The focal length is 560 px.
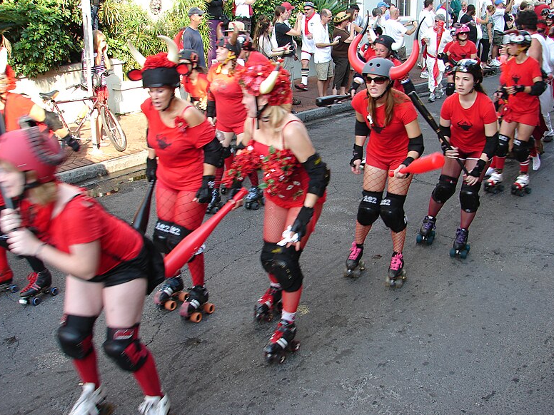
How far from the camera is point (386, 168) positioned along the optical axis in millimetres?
4884

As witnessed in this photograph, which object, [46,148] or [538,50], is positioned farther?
[538,50]

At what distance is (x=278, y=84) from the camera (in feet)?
12.1

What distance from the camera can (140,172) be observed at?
8493 mm

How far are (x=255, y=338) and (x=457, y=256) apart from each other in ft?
7.59

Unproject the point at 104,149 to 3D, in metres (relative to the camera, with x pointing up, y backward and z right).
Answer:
(0.98, -9.33, -2.89)

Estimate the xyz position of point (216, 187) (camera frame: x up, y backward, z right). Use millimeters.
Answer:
(164, -4645, -504)

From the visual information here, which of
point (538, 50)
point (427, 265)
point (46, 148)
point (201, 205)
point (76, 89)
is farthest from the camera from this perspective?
point (76, 89)

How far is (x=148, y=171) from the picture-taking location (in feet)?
15.0

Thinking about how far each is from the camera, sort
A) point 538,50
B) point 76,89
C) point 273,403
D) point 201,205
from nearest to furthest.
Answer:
point 273,403, point 201,205, point 538,50, point 76,89

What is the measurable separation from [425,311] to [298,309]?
103cm

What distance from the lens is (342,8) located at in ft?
56.4

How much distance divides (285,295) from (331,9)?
14654 millimetres

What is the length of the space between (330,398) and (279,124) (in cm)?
180

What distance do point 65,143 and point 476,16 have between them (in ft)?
79.0

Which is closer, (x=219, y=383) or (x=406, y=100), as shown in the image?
(x=219, y=383)

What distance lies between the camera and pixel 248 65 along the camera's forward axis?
3.86 meters

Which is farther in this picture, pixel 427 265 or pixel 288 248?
pixel 427 265

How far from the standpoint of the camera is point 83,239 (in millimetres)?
2668

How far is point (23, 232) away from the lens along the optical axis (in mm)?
2607

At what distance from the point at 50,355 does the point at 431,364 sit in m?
2.70

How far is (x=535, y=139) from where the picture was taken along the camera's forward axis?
7.87 meters

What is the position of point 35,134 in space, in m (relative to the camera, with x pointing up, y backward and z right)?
(0.34, -2.60, -1.13)
